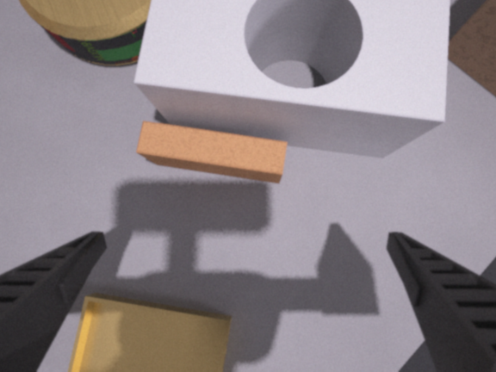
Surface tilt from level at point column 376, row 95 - 0 degrees
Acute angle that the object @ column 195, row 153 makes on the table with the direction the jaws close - 9 degrees
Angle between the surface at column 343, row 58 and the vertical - 0 degrees
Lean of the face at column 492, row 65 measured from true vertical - 0 degrees
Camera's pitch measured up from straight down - 7 degrees
